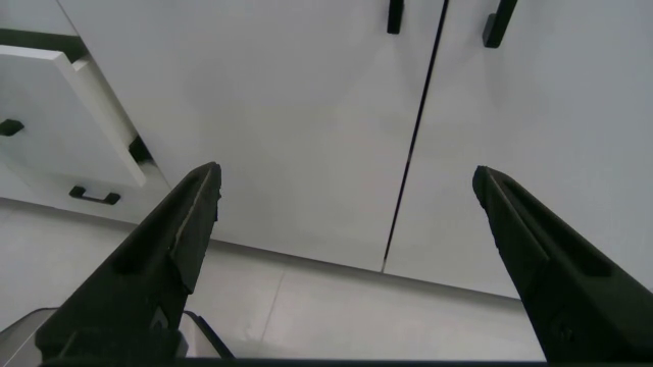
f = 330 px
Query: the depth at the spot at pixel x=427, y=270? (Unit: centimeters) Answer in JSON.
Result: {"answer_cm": 55.1}
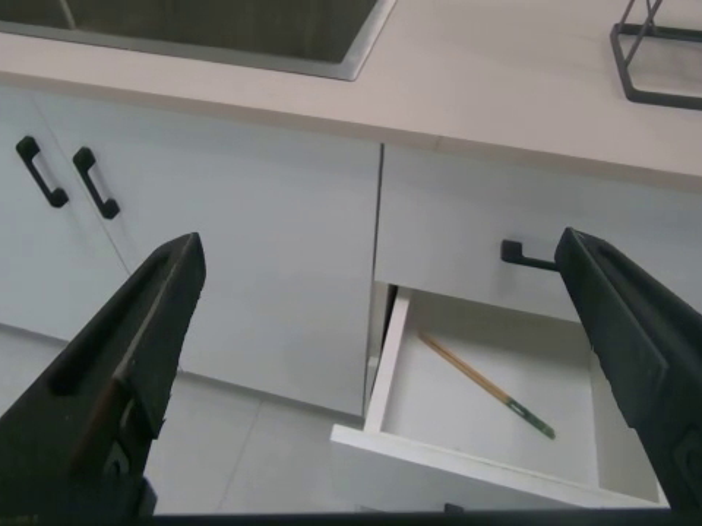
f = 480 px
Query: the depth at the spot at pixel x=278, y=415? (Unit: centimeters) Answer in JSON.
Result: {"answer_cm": 96.3}
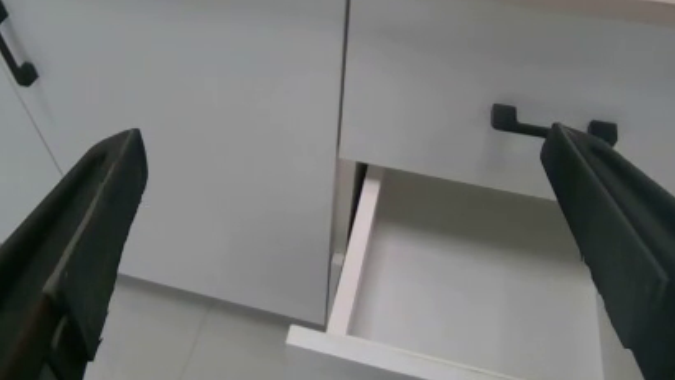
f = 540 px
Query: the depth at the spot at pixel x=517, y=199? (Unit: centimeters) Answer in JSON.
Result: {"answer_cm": 75.5}
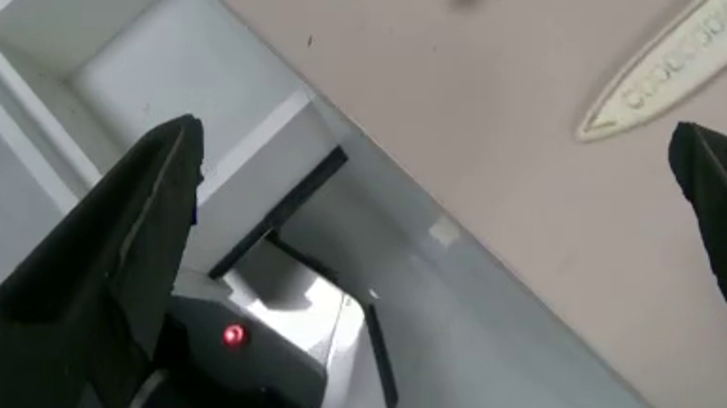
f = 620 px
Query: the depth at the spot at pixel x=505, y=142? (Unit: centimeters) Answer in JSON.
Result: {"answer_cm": 24.9}
